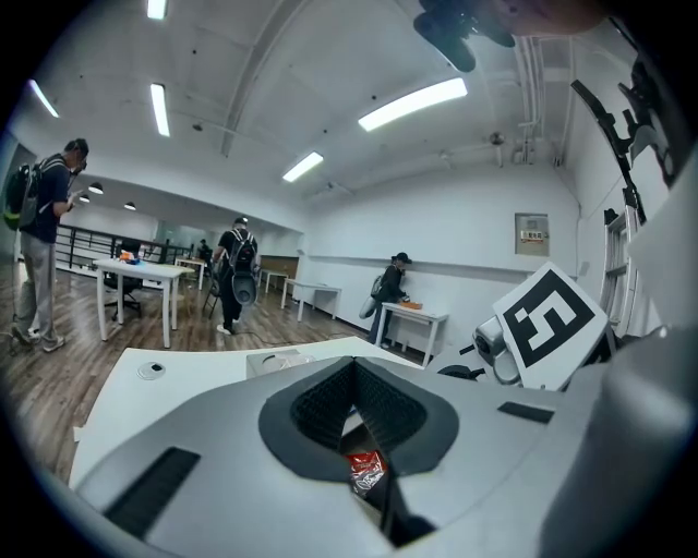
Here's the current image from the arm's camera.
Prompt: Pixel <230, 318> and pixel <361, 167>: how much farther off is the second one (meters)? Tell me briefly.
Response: About 1.06 meters.

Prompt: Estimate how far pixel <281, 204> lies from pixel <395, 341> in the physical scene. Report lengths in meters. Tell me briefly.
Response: Around 4.33 meters, point to point.

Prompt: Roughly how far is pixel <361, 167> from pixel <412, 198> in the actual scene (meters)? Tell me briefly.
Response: They're about 1.25 meters apart.

